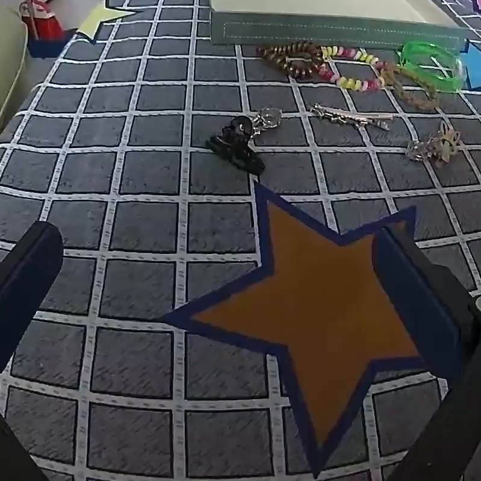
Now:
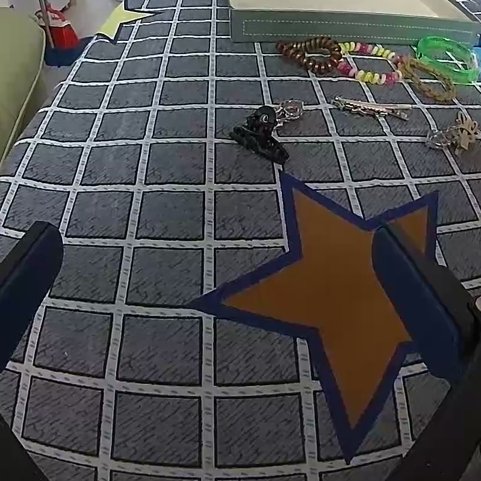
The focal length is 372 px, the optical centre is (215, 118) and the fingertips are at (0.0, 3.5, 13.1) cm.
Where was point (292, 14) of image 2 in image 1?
[274, 17]
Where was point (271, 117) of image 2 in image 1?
[247, 126]
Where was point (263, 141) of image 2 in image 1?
[238, 151]
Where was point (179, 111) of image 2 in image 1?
[155, 117]
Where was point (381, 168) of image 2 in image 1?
[359, 181]
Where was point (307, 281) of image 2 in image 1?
[279, 297]
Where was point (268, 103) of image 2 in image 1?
[245, 111]
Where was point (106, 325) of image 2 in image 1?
[80, 337]
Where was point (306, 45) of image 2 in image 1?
[287, 49]
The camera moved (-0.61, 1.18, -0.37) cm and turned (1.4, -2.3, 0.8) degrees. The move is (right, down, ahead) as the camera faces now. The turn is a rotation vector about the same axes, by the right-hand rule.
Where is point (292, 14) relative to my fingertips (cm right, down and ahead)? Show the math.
Same point in image 1: (274, 17)
Lens distortion: too large to triangulate
Depth by eye ~ 33.8 cm
Right of the camera ~ 7.2 cm
Down from the camera ~ -9.8 cm
Offset = (right, down, depth) - fingertips = (7.2, -9.8, 33.8) - (0.0, 3.5, 13.1) = (7.2, -13.3, 20.7) cm
Between the fingers? no
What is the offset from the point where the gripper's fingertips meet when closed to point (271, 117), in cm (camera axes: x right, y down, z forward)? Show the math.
Same point in image 1: (247, 126)
Lens distortion: small
Without the rotation = (247, 126) rotated by (-1.4, 2.3, -0.8) degrees = (262, 135)
Disparity in y = 135 - 117 = 18 px
Pixels from centre = 135 - 118 = 17 px
Depth = (focal length * move down - pixels from centre * move ahead) / disparity = (372 * 1.18 - 17 * (-0.37)) / 18 = (438.96 - (-6.29)) / 18 = 445.25 / 18 = 24.7 cm
Right of the camera = (x - centre x) * depth / focal length = (271 - 215) * 24.7 / 372 = 3.7 cm
Down from the camera = (y - centre y) * depth / focal length = (117 - 118) * 24.7 / 372 = -0.1 cm
Offset = (right, down, depth) - fingertips = (3.7, -0.1, 24.7) - (0.0, 3.5, 13.1) = (3.7, -3.6, 11.6) cm
Between the fingers? no
